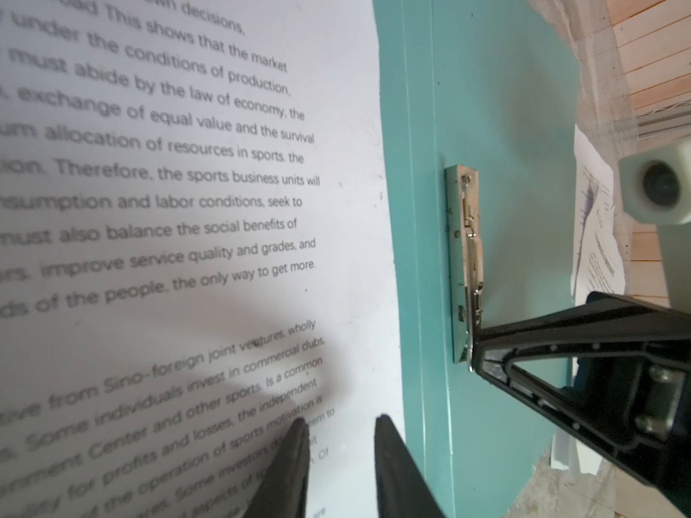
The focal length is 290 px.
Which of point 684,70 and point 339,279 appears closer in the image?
point 339,279

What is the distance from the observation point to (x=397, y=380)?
0.412ft

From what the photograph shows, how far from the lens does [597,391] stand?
14.2cm

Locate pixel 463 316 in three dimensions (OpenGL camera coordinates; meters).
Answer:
(0.060, -0.028, -0.149)

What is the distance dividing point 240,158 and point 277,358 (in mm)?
57

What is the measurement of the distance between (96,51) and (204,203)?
1.39 inches

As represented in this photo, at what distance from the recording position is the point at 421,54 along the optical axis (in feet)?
0.434

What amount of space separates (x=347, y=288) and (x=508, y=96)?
169 mm

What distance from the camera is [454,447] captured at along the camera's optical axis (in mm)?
155

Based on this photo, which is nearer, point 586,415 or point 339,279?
point 339,279

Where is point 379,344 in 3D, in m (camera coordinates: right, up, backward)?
(0.014, -0.033, -0.118)

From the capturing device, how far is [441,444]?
148mm

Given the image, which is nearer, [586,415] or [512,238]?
[586,415]

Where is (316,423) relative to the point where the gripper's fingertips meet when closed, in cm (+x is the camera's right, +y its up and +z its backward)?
(-0.8, -0.1, -0.7)

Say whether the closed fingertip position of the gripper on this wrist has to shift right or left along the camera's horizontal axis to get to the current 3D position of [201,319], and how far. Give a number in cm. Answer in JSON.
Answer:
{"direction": "left", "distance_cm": 3.6}

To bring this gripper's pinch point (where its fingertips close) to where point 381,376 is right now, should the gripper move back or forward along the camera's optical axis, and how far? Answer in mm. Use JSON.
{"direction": "forward", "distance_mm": 26}

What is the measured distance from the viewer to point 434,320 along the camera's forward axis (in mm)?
142

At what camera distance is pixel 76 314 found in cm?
6.0

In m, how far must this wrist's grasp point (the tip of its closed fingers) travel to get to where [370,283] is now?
0.050

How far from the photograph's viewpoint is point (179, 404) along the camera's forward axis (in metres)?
0.072

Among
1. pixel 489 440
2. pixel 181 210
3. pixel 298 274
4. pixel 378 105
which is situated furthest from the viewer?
pixel 489 440

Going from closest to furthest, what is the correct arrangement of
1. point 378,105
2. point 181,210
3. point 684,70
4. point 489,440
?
point 181,210 → point 378,105 → point 489,440 → point 684,70

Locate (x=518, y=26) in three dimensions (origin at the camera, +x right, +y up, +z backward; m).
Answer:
(0.115, 0.145, -0.199)

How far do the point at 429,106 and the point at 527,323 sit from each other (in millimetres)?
111

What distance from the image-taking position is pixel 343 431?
10.7 centimetres

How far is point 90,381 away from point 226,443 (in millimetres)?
37
